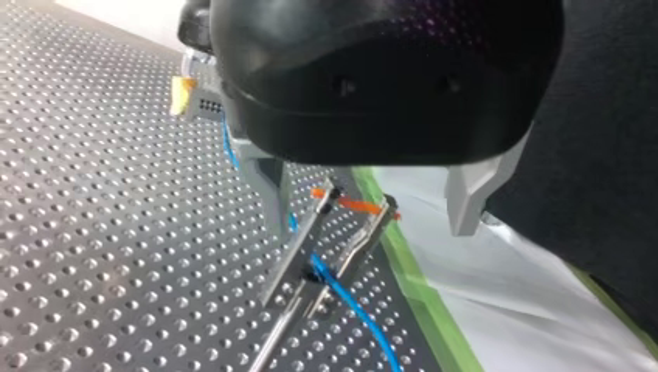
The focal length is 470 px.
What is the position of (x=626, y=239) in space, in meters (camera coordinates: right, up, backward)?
(0.462, -0.061, -0.750)

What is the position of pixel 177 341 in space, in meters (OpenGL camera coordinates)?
(-0.096, -0.087, -0.291)

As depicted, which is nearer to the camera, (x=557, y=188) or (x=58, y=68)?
(x=58, y=68)

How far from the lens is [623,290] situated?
0.763 metres

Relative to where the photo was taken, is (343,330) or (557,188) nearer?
(343,330)

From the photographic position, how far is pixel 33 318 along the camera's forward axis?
26.0 cm

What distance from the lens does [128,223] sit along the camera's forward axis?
0.358 metres

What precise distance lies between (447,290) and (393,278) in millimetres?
74

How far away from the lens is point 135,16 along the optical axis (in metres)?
0.804

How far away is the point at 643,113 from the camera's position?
0.710 m

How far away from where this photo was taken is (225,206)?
439 mm

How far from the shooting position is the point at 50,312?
0.879ft

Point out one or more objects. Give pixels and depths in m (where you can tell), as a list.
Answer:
- blue cable (320, 273)
- orange-tipped clip (353, 203): 0.178 m

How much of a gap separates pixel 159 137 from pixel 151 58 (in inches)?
9.03

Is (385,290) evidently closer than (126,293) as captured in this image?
No

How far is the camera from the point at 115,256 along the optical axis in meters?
0.325

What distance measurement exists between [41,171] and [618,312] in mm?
767

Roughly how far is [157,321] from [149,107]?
0.318 metres
